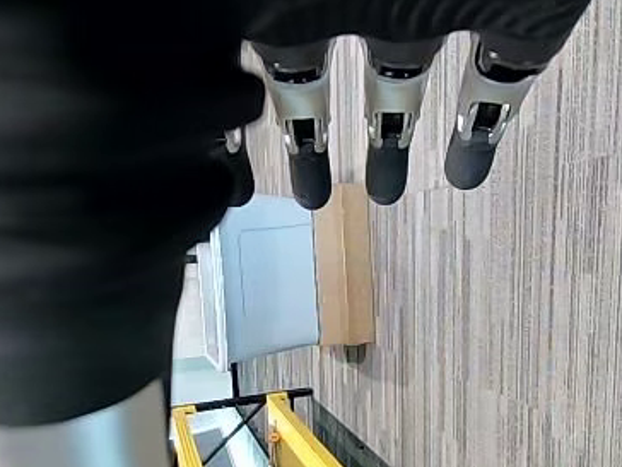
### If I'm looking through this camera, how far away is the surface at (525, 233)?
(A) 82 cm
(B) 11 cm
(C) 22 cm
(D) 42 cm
(A) 82 cm

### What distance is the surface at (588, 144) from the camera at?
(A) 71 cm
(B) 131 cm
(A) 71 cm

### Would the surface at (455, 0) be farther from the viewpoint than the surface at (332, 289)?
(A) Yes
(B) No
(B) No

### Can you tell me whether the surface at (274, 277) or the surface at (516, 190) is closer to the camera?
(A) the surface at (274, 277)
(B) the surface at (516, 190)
(B) the surface at (516, 190)

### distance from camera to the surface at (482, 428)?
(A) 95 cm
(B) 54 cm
(A) 95 cm

